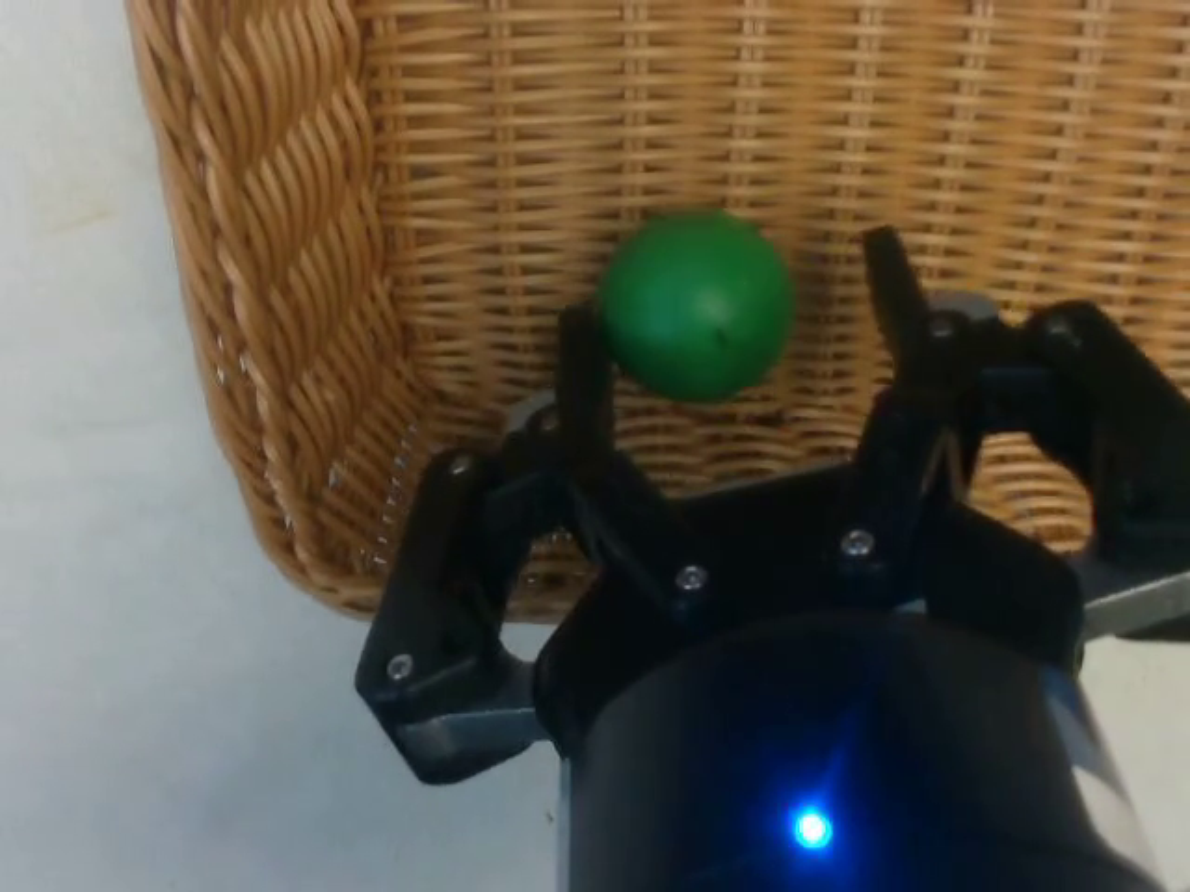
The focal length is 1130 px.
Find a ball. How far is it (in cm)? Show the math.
Location: (696, 292)
Opposite edges: (601, 305), (793, 305)
Size in pixels = 793 − 601 = 192 px
Actual size ≈ 4.0 cm
Depth = focal length × actual size / size in pixels = 1130 × 4.0 / 192 = 23.5 cm
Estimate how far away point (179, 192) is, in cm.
21.0
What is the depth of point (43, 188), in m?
0.276
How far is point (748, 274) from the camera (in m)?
0.225
